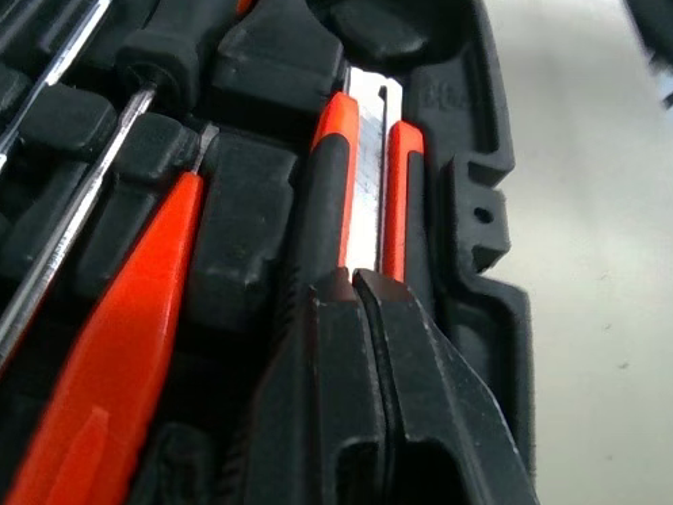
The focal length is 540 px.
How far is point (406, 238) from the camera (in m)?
0.120
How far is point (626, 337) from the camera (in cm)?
15.0
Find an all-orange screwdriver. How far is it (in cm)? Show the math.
Position in the image: (121, 408)
Opposite edges: (75, 347), (163, 385)
Size in the image = sqrt((163 - 75)**2 + (385 - 347)**2) = 96 px
Real size ~ 1.7 cm
Distance = focal length * real size / size in the image = 540 * 1.7 / 96 = 9.6 cm
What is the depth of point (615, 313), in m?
0.154
